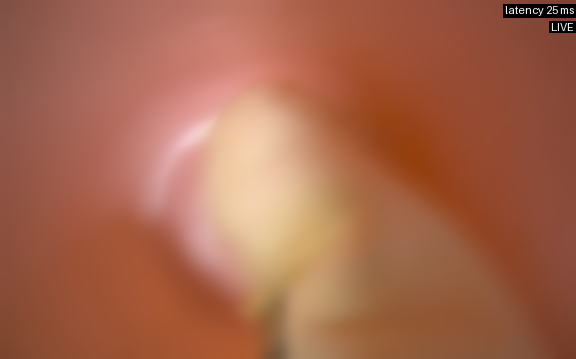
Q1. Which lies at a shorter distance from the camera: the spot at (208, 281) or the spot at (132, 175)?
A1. the spot at (132, 175)

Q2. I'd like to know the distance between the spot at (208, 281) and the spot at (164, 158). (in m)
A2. 0.072 m

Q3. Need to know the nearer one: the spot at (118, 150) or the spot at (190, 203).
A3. the spot at (118, 150)

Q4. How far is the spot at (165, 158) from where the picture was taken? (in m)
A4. 0.121 m

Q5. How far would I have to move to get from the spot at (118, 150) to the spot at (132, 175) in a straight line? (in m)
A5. 0.014 m

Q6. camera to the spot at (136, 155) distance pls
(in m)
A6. 0.115 m

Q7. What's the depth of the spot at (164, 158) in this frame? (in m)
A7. 0.121 m

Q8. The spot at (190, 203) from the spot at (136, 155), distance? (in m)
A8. 0.034 m

